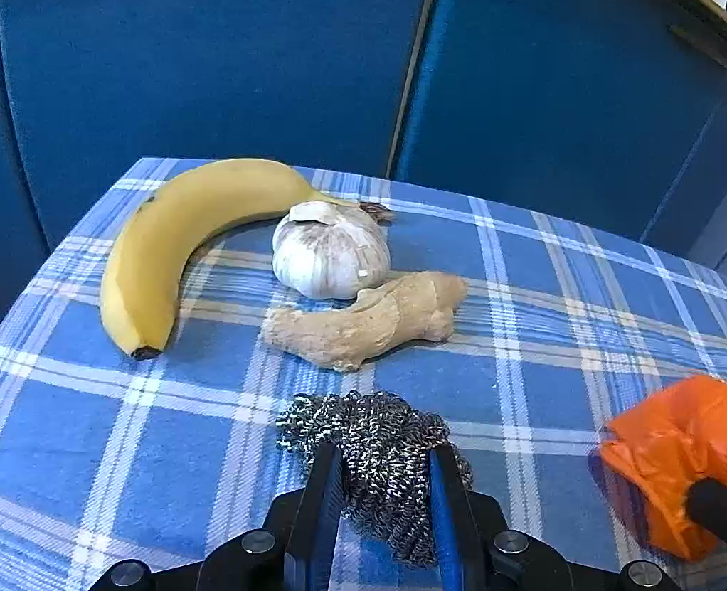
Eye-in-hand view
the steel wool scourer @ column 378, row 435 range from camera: 11.3 cm
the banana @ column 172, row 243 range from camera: 18.7 cm
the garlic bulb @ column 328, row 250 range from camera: 18.7 cm
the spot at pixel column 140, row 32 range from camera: 27.8 cm
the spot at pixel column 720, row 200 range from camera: 60.9 cm
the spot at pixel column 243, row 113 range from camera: 36.2 cm
